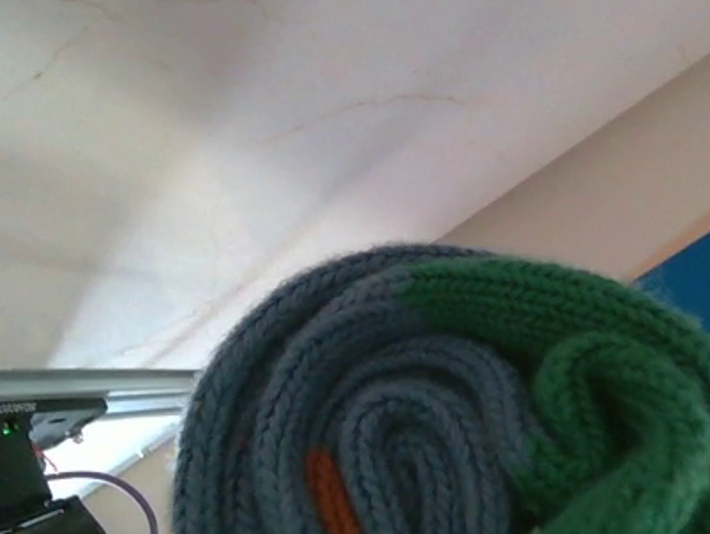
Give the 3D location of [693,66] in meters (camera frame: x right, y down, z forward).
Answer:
(0.307, -0.182, 0.609)

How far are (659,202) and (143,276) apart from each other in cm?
46.1

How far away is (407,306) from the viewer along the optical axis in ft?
0.23

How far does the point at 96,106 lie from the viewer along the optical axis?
0.919 feet

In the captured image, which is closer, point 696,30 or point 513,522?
point 513,522

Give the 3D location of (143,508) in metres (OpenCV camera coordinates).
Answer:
(-0.231, 0.266, 0.777)

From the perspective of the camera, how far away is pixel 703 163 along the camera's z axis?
617mm

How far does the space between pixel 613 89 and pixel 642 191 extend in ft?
0.43

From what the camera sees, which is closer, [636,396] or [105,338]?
[636,396]

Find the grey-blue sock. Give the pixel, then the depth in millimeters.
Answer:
(458, 487), 64 millimeters

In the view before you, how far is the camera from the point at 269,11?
0.28m

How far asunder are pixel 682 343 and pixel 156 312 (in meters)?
0.45

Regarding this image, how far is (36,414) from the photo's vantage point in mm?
495

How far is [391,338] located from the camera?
0.228ft

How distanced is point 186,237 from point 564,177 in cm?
39.0

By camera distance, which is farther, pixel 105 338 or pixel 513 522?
pixel 105 338

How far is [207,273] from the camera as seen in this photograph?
1.531ft

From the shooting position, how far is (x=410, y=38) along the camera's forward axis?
34.5 centimetres
